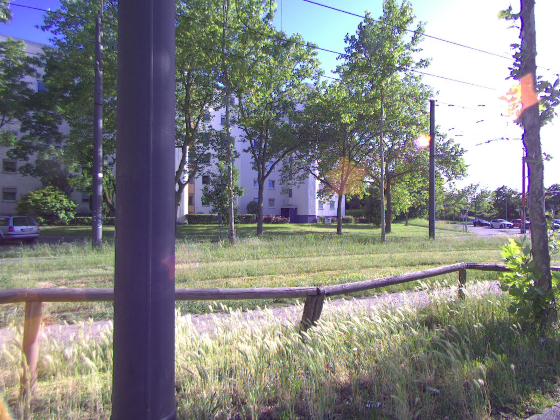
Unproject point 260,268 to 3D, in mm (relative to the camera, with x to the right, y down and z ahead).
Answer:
(-472, 1406, 8498)

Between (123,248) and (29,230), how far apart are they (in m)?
10.9

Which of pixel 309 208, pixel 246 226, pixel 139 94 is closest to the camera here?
pixel 139 94

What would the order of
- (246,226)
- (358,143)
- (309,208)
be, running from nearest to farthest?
(358,143) → (246,226) → (309,208)

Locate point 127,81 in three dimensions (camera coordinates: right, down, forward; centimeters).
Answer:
(-79, -64, 180)

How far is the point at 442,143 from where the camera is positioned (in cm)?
3071

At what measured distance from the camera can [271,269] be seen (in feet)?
28.6

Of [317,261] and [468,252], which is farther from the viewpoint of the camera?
[468,252]

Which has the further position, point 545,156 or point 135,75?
point 545,156

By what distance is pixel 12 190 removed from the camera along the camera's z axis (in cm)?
3874

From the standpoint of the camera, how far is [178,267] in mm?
8354

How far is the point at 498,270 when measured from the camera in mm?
4603

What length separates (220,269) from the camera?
8198 mm

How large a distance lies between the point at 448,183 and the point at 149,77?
1439 inches

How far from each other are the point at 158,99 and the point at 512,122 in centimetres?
465

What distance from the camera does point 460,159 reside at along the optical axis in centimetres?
3327

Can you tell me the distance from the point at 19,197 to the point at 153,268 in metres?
36.5

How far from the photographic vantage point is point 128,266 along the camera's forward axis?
29.3 ft

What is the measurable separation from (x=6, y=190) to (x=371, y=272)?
1587 inches

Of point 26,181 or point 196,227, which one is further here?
point 26,181

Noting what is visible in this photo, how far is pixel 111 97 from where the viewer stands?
5.88ft

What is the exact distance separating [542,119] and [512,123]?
36 cm

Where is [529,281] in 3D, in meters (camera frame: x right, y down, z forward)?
(3.17, 0.88, 4.35)
